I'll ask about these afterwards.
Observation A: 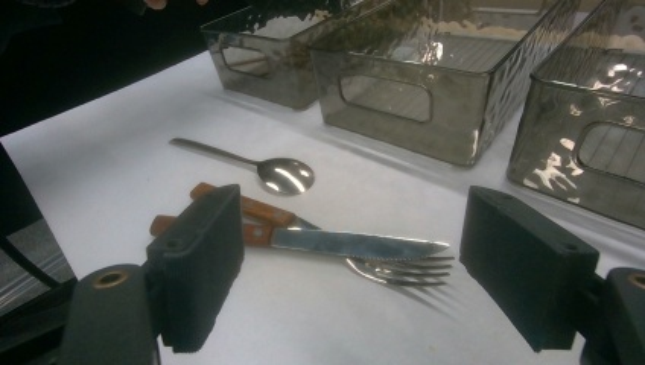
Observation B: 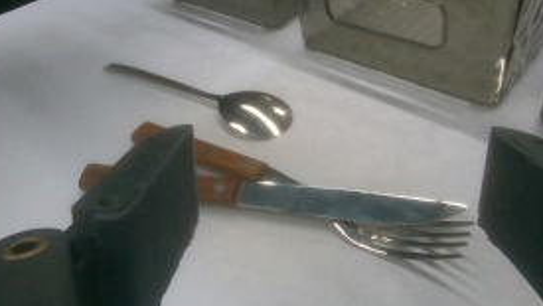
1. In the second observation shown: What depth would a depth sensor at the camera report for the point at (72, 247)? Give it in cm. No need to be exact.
7
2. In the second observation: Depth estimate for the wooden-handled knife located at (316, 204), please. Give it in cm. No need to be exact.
21
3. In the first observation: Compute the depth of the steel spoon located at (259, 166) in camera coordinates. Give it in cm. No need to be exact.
29
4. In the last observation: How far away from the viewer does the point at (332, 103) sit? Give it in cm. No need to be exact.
27
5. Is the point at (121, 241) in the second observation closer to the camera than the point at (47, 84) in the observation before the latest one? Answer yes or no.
Yes.
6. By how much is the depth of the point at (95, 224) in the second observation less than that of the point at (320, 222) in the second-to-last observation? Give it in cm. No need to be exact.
17
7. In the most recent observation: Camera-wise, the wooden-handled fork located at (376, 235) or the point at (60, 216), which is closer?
wooden-handled fork located at (376, 235)
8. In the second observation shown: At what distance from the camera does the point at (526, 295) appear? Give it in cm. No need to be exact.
17
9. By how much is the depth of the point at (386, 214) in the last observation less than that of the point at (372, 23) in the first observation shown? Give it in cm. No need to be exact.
14
